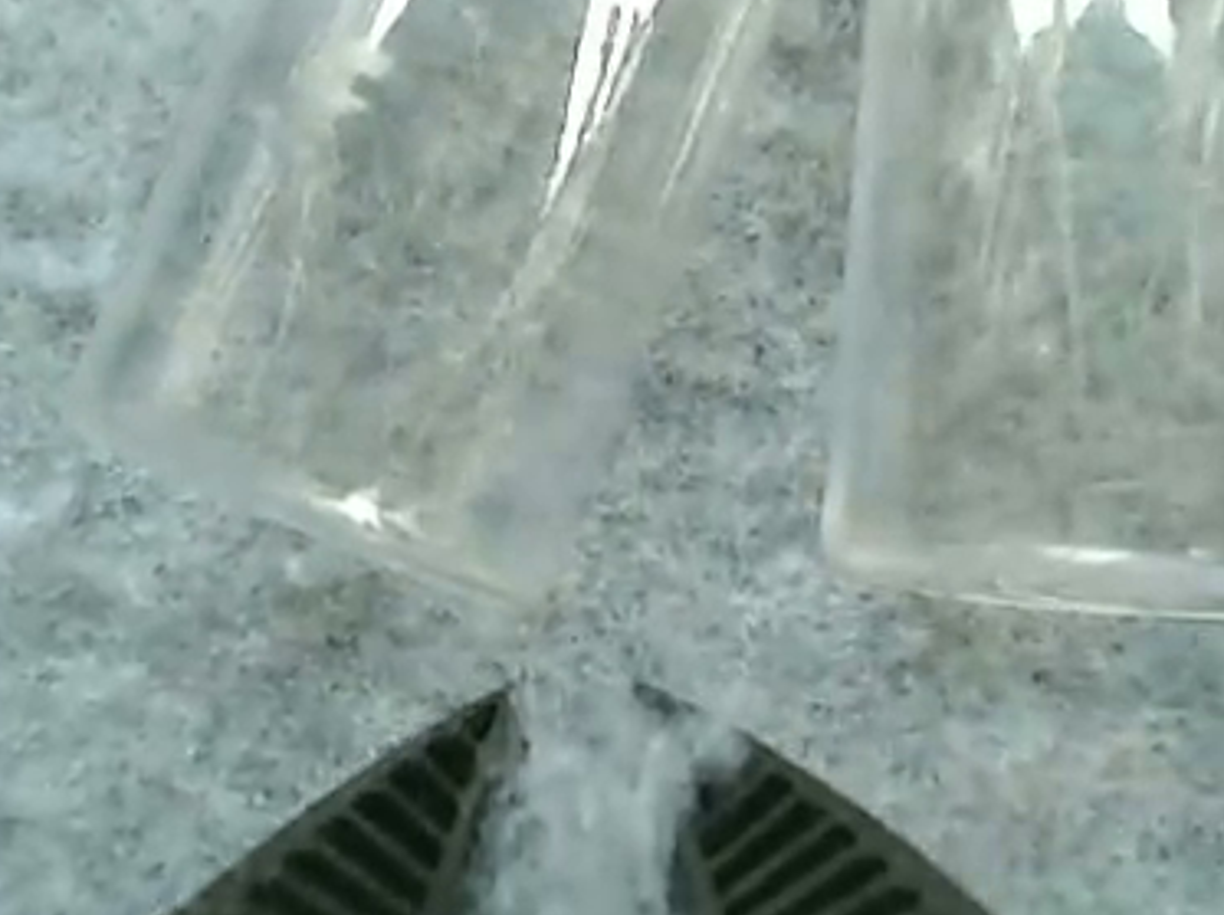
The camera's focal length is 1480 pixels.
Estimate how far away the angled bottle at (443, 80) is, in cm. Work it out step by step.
Actual size ≈ 4.8 cm
Edge pixels: (248, 3), (699, 182)
Apparent size = √((699 - 248)² + (182 - 3)²) = 485 px
Distance = focal length · actual size / apparent size = 1480 · 4.8 / 485 = 14.6 cm
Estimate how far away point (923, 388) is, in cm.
13.7
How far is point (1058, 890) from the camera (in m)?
0.131
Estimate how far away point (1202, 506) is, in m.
0.133
